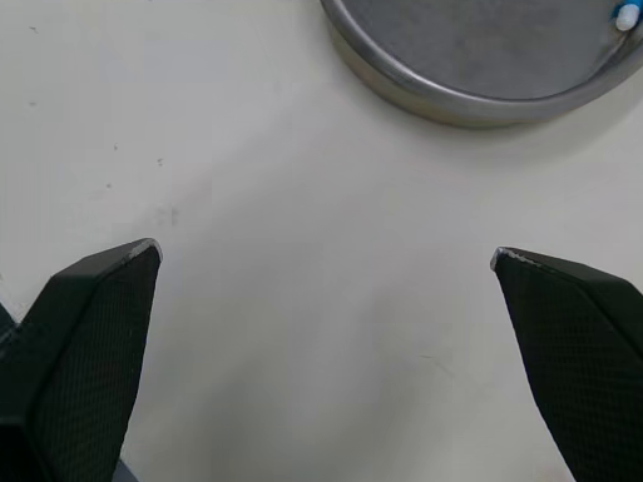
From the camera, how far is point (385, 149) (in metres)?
0.167

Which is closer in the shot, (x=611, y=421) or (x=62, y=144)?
(x=611, y=421)

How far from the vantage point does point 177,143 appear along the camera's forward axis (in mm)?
158

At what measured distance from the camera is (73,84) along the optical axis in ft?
0.518

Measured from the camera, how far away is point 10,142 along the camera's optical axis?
0.150 m

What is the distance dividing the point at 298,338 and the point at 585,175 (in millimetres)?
114

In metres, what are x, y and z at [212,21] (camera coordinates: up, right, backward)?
(0.079, -0.039, -0.170)

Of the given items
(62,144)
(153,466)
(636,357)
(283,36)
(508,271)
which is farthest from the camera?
(283,36)

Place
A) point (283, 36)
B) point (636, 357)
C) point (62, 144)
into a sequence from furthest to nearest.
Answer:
point (283, 36), point (62, 144), point (636, 357)

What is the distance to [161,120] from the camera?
15.9cm

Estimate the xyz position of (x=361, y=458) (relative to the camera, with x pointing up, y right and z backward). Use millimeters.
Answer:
(-62, 11, -140)

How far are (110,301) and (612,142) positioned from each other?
177 mm

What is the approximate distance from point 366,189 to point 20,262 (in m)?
0.110

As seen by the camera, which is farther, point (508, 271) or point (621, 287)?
point (508, 271)

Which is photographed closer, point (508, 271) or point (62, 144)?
point (508, 271)

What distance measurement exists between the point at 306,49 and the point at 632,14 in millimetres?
126

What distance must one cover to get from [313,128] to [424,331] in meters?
0.075

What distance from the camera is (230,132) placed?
6.35 inches

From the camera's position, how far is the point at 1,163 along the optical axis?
0.148 metres

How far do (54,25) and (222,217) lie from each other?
0.092 m

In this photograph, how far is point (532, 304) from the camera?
92 millimetres

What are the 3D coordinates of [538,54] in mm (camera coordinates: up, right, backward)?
(69, 80, -182)

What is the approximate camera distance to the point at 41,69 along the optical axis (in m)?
0.158
